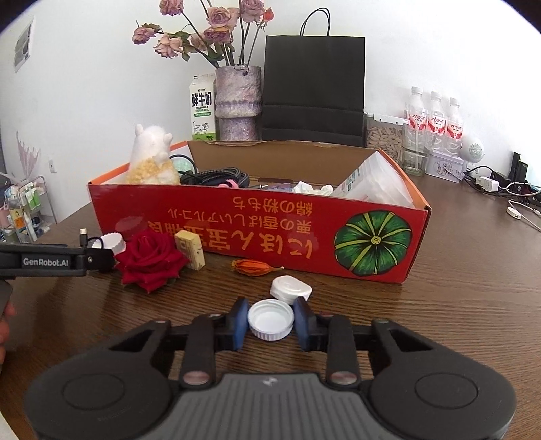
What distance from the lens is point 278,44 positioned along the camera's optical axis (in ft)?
1.598

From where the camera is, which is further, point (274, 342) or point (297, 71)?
point (297, 71)

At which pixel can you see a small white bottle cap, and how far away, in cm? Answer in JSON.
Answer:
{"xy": [271, 320], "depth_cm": 13.6}

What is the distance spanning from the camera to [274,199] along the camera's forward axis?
17.7 centimetres

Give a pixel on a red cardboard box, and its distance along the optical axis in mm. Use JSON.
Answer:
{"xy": [237, 220], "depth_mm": 195}

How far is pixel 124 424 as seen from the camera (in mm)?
35

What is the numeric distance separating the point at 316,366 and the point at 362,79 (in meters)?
0.596

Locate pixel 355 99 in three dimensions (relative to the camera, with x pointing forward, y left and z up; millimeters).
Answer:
(502, -201, 343)

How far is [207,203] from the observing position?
192 millimetres

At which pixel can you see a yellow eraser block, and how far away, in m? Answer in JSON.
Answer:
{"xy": [191, 250], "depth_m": 0.202}

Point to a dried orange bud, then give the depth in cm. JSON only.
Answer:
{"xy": [254, 267], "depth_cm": 20.2}

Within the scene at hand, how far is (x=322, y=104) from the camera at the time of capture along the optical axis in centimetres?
53.7

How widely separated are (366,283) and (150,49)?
996mm

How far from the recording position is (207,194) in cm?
18.7

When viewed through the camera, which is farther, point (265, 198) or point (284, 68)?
point (284, 68)

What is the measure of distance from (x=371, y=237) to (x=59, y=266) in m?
0.228

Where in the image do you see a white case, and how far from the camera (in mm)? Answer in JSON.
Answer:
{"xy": [291, 288], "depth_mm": 176}

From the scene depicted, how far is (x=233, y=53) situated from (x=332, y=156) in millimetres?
437

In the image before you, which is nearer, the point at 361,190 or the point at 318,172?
the point at 361,190

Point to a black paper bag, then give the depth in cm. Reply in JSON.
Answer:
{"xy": [313, 88], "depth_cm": 52.3}

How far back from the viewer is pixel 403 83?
0.524 m

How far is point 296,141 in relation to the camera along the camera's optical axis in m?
0.364

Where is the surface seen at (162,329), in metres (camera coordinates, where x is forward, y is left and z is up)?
(0.080, 0.038, -0.030)
